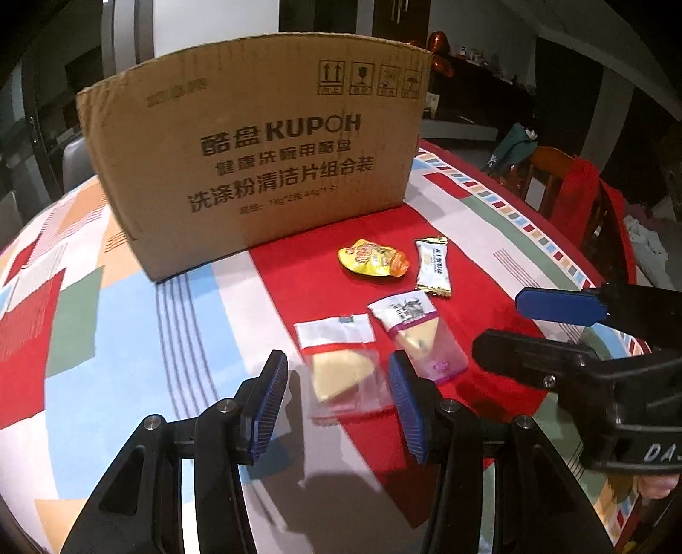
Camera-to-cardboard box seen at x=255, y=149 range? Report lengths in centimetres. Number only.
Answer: 13.3
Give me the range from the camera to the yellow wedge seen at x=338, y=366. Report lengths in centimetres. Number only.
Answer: 13.0
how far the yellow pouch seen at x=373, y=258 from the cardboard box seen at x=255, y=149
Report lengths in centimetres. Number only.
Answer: 10.0
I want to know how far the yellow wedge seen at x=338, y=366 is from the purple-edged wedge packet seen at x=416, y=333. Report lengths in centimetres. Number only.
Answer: 4.6
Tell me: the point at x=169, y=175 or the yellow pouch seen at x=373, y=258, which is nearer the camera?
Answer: point at x=169, y=175
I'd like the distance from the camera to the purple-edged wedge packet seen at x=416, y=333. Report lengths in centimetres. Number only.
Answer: 13.8
